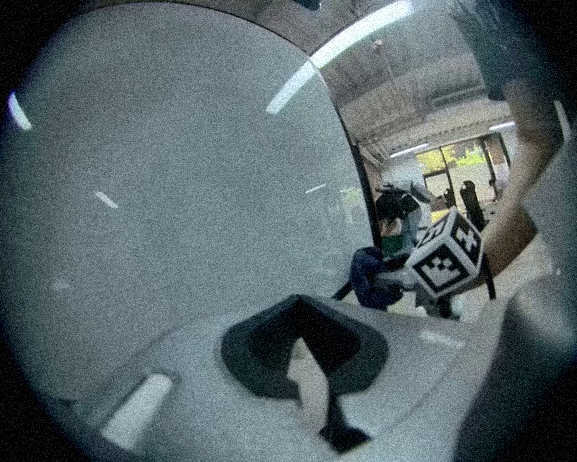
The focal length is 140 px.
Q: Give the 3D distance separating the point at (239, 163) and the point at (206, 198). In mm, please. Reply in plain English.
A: The actual distance between the point at (239, 163) and the point at (206, 198) is close to 62 mm.
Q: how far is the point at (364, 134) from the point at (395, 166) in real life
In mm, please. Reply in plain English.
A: The point at (364, 134) lies at a distance from the point at (395, 166) of about 1924 mm.
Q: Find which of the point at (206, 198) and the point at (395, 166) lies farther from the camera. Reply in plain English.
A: Between the point at (206, 198) and the point at (395, 166), the object deeper in the scene is the point at (395, 166).
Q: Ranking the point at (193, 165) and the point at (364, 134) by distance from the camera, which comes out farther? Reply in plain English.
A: Ranking the point at (193, 165) and the point at (364, 134) by depth, the farther comes out as the point at (364, 134).
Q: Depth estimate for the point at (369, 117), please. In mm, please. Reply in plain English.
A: Along the camera's viewing axis, the point at (369, 117) is 2051 mm out.
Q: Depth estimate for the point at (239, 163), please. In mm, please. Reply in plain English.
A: The camera sees the point at (239, 163) at a depth of 157 mm.
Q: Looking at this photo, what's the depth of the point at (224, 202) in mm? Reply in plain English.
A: The point at (224, 202) sits 145 mm from the camera.
